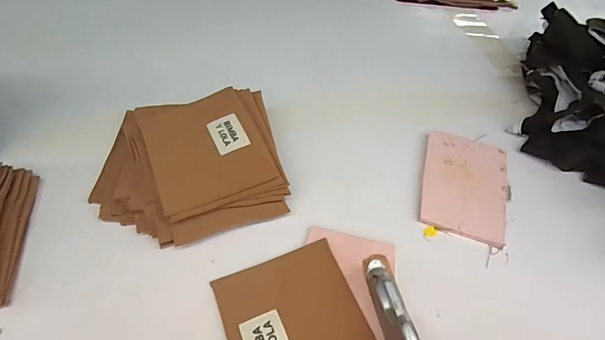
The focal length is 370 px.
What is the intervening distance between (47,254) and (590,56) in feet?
2.698

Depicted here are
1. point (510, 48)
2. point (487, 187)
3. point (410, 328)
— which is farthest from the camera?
point (510, 48)

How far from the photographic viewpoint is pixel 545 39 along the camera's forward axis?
674 mm

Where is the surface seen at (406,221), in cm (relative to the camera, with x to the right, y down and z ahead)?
(13.1, 6.5, 47.2)

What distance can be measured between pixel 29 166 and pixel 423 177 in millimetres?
522

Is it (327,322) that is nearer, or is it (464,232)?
(327,322)

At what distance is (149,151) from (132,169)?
0.102 ft

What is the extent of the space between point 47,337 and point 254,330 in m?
0.202

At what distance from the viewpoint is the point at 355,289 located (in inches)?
15.78

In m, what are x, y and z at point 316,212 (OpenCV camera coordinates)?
(0.017, 0.053, 0.467)

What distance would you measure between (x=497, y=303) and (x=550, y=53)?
19.38 inches

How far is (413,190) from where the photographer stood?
499 mm

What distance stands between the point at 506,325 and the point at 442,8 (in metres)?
0.743

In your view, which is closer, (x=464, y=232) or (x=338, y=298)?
(x=338, y=298)

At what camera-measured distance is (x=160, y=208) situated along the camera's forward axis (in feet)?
1.372

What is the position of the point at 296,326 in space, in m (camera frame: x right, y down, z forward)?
(-0.006, 0.157, 0.374)

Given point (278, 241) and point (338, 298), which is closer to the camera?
point (338, 298)

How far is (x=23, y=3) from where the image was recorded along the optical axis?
3.287 ft

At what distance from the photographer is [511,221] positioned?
19.23 inches

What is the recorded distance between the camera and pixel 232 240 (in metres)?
0.436

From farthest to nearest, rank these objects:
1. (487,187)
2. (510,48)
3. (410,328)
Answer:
(510,48), (487,187), (410,328)

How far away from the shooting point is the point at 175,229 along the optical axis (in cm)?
41.4

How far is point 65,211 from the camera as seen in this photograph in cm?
44.8
